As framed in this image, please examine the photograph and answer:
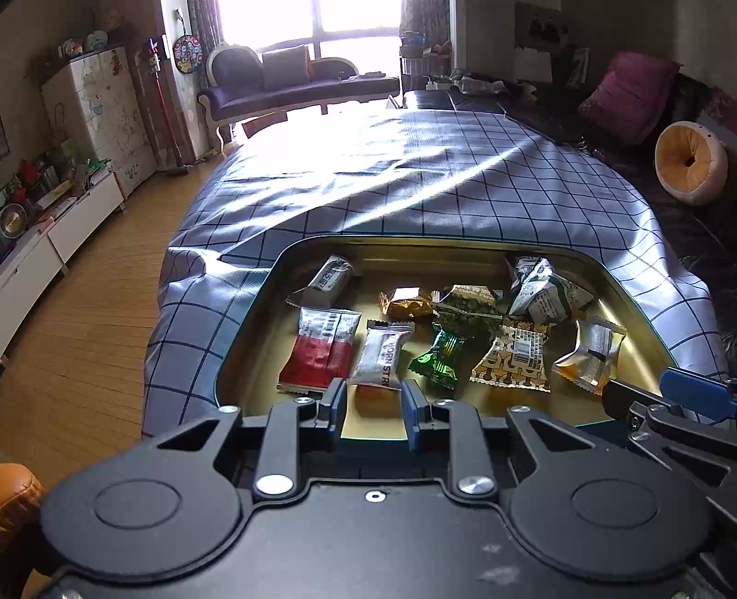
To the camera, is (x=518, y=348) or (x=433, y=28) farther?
(x=433, y=28)

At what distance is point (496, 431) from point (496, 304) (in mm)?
231

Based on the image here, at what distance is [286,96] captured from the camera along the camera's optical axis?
2.333 m

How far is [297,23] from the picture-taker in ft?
7.597

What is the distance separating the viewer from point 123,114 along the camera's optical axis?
6.077ft

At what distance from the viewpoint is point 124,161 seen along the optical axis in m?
1.982

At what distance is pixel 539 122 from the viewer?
1.877 ft

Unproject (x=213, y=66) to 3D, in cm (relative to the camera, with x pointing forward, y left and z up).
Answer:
(222.5, 143.4, 204.0)

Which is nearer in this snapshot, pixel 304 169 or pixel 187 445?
pixel 187 445

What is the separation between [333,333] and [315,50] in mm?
3272

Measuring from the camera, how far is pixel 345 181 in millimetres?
433

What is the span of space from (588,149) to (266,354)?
2.014 ft

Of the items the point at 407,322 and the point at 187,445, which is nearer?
the point at 187,445

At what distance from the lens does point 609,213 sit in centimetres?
37.2

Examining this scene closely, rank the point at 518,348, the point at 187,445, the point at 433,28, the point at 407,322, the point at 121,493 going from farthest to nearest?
the point at 433,28, the point at 407,322, the point at 518,348, the point at 187,445, the point at 121,493

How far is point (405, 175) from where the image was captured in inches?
16.98

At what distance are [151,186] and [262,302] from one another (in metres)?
2.749

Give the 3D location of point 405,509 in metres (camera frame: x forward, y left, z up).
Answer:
(0.054, -0.005, -0.038)

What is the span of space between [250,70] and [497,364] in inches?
126.73

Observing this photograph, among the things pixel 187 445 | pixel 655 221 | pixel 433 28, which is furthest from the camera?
pixel 433 28

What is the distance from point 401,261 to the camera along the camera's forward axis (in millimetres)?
338

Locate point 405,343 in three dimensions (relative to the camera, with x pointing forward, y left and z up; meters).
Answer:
(0.268, -0.021, -0.033)

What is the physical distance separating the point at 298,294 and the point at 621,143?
1.786 meters
